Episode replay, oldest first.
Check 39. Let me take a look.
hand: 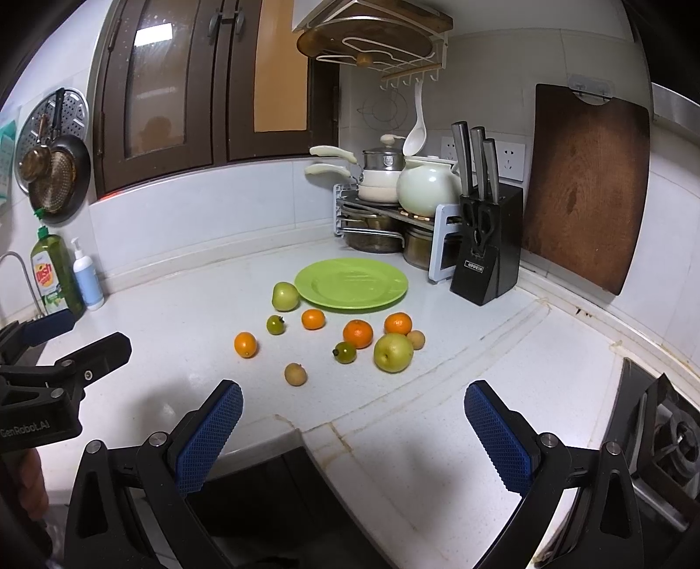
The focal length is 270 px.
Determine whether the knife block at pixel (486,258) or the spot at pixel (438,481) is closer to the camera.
The spot at pixel (438,481)
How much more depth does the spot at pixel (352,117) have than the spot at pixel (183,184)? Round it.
6 inches
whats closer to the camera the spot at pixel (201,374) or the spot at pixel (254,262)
The spot at pixel (201,374)
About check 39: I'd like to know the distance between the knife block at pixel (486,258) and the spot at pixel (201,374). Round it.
20 inches
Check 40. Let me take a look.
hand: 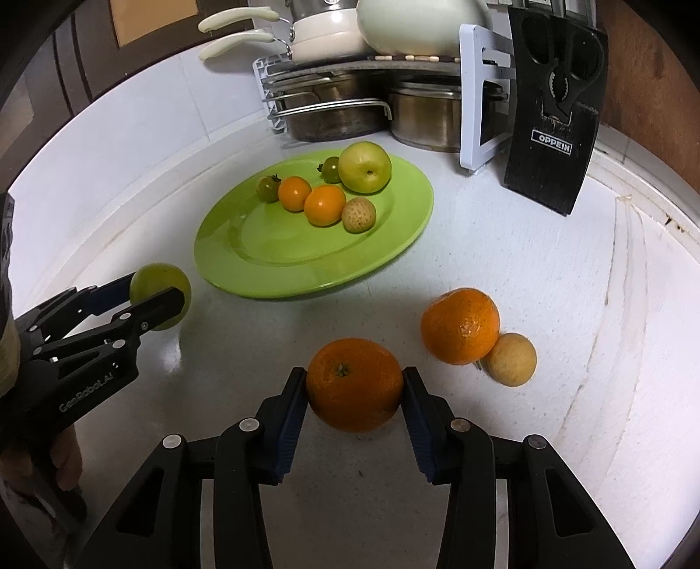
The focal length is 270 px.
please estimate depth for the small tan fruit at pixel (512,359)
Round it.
4 inches
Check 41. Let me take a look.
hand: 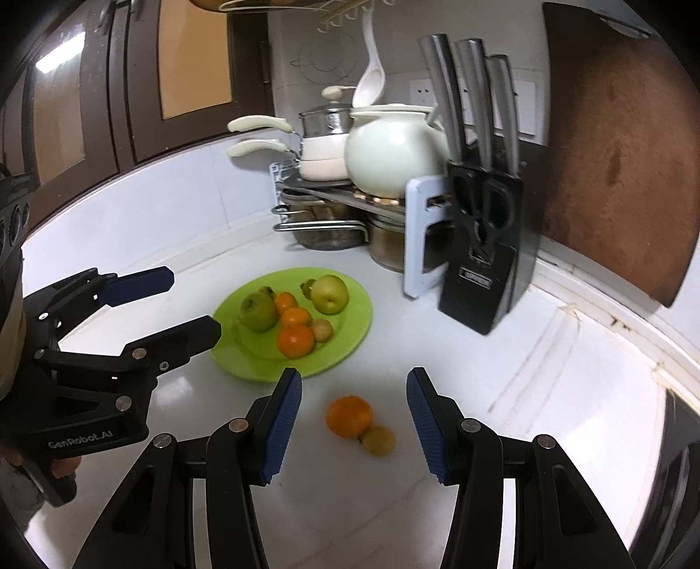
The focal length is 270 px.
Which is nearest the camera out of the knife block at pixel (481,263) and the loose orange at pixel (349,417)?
The loose orange
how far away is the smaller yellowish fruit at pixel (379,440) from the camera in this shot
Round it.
8 inches
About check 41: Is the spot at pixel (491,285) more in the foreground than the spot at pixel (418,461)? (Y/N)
N
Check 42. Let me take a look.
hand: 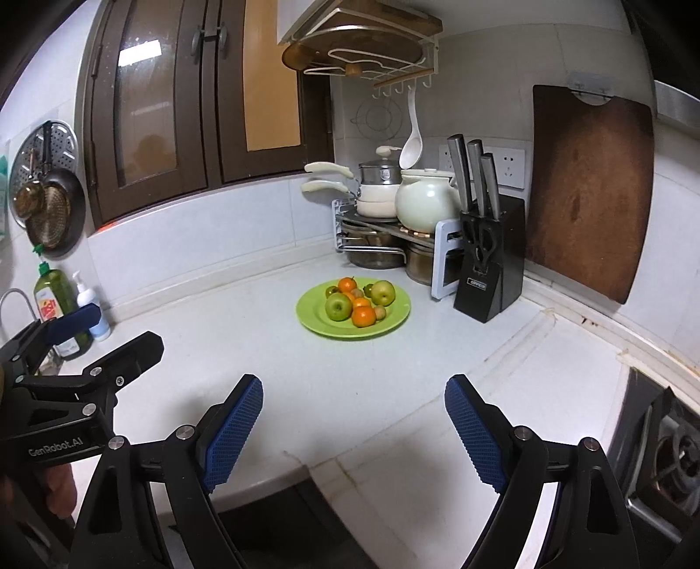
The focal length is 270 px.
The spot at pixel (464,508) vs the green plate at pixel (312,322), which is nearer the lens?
The spot at pixel (464,508)
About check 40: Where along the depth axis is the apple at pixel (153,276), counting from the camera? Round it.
6 inches
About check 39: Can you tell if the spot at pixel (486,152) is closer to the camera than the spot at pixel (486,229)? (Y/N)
Y
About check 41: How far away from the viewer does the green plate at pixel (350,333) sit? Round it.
12 inches
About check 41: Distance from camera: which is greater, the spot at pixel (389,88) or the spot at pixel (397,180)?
The spot at pixel (389,88)
